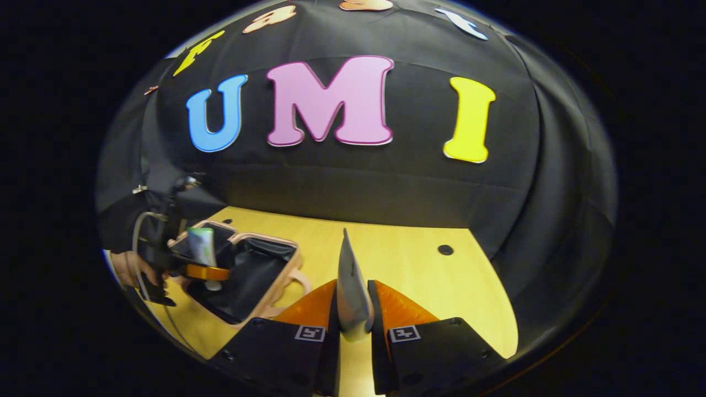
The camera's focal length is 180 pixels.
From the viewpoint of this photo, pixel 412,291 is 36.0 cm away.
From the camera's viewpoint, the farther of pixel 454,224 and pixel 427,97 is pixel 454,224.
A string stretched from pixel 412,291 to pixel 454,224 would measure 37.6 cm.
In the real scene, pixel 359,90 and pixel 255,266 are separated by 60.8 cm, point to point.
